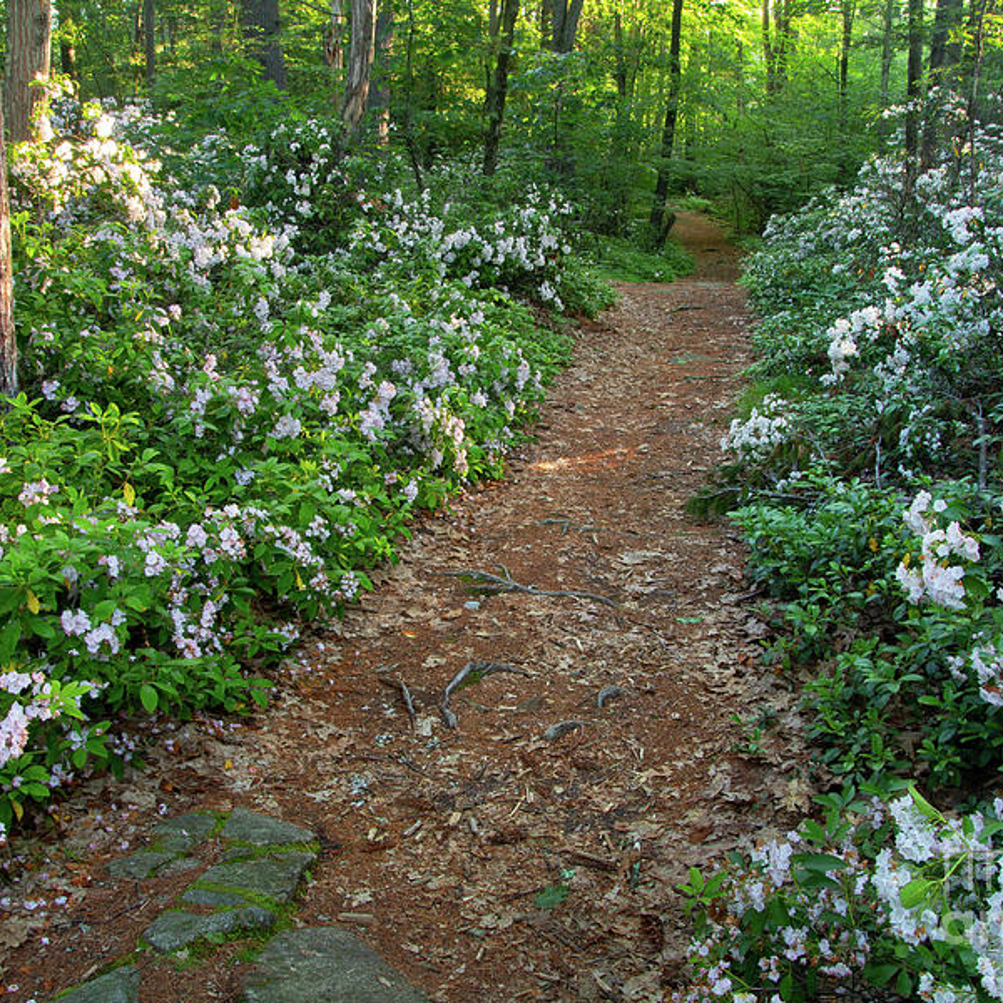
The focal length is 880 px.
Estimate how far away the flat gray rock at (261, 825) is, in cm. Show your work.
Opposite edges: (226, 820), (312, 840)
Actual size ≈ 34.3 cm
Size in the image = √((312 - 226)² + (840 - 820)²) = 88 px
Depth = focal length × actual size / size in the image = 880 × 34.3 / 88 = 343.0 cm
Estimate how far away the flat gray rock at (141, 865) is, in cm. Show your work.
Opposite edges: (107, 868), (175, 856)
Actual size ≈ 24.9 cm
Size in the image = √((175 - 107)² + (868 - 856)²) = 69 px
Depth = focal length × actual size / size in the image = 880 × 24.9 / 69 = 317.6 cm
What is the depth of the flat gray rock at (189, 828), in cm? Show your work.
Opposite edges: (160, 823), (213, 831)
Actual size ≈ 20.7 cm
Size in the image = √((213 - 160)² + (831 - 823)²) = 54 px
Depth = focal length × actual size / size in the image = 880 × 20.7 / 54 = 337.3 cm
